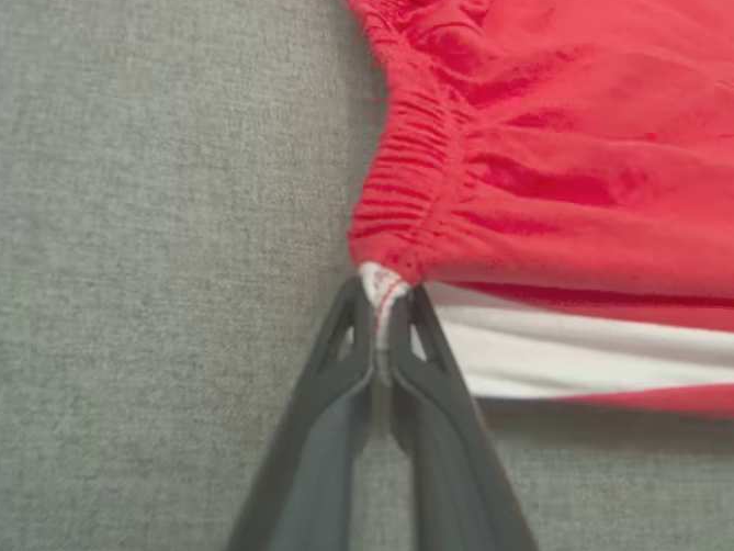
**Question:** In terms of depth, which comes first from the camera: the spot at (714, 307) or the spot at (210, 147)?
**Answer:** the spot at (210, 147)

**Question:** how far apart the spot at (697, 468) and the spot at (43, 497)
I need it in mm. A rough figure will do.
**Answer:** 154 millimeters

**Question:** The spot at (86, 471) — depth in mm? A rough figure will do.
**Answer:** 99 millimeters

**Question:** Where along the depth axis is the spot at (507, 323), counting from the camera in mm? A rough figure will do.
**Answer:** 133 millimeters

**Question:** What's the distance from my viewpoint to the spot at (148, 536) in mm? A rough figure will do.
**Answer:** 99 millimeters

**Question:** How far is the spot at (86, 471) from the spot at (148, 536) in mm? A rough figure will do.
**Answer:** 17 millimeters

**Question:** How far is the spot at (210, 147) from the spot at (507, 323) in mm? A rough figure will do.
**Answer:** 87 millimeters

